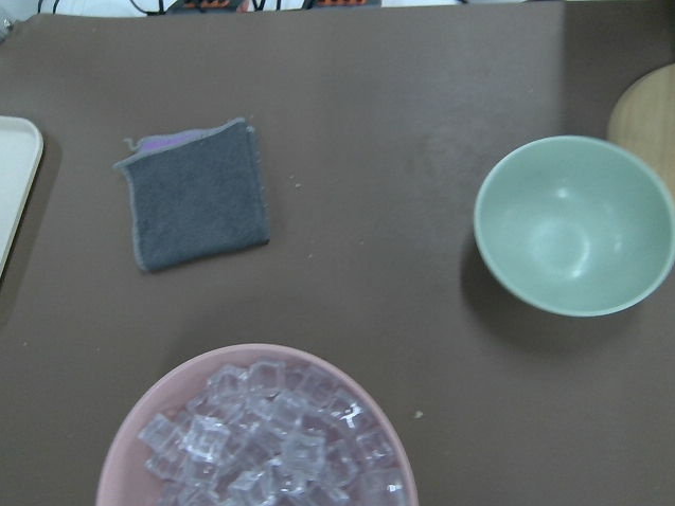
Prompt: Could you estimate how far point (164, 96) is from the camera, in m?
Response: Roughly 0.493 m.

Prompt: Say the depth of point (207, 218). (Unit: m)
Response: The depth is 0.441 m.

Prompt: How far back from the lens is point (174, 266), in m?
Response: 0.445 m or so.

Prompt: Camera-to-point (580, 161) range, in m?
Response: Estimated at 0.368 m.

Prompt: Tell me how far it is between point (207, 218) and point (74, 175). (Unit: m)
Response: I'd say 0.157 m.

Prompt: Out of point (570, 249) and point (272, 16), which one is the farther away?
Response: That's point (272, 16).

